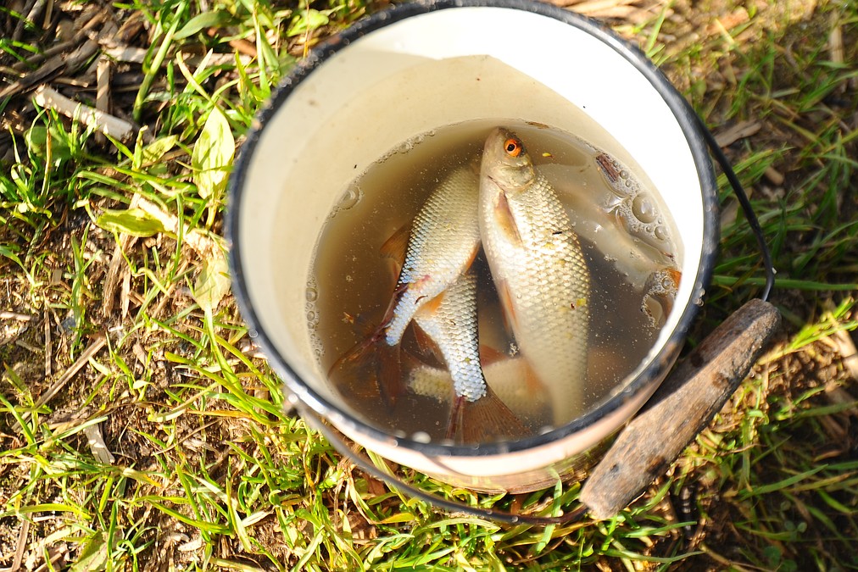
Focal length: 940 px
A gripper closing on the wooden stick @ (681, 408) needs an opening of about 29 millimeters.
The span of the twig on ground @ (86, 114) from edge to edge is 13 millimeters.
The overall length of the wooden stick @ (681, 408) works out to 136 millimeters.
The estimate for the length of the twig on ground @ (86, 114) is 76 millimeters.
